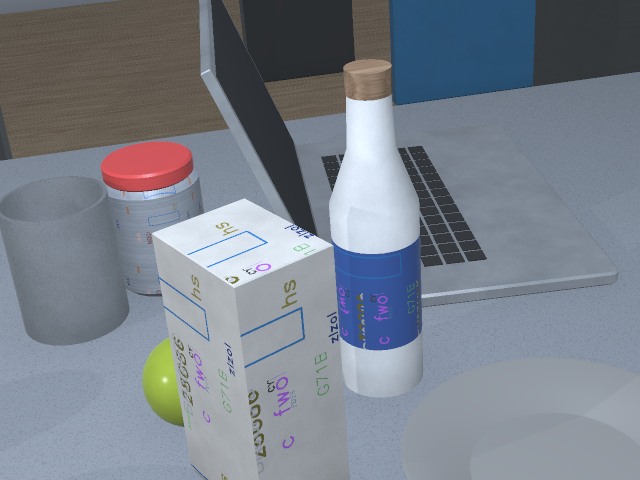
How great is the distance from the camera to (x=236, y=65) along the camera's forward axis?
0.838 metres

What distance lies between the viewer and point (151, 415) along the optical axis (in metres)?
0.673

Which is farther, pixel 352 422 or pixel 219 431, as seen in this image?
pixel 352 422

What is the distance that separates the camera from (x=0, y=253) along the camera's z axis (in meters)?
0.913

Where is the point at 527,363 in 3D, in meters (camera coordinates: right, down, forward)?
(0.144, 0.086, 0.665)

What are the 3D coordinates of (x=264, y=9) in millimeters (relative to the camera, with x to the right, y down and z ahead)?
(-197, -817, 3392)

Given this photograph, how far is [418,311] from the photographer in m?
0.659

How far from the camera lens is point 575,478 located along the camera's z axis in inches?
22.90

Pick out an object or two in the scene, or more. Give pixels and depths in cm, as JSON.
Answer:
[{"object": "mug", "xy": [64, 259], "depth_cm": 72.8}, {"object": "box", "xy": [255, 345], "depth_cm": 50.2}]

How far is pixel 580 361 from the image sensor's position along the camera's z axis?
2.171ft

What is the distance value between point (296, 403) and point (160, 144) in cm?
35.8

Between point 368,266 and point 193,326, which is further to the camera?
point 368,266

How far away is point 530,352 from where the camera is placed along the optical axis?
27.91 inches

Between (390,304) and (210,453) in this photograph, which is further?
(390,304)

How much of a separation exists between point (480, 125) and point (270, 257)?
63.7 cm

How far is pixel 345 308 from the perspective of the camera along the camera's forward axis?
0.652 meters

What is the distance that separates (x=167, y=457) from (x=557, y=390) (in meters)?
0.266

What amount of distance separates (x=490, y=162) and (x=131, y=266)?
39.9 cm
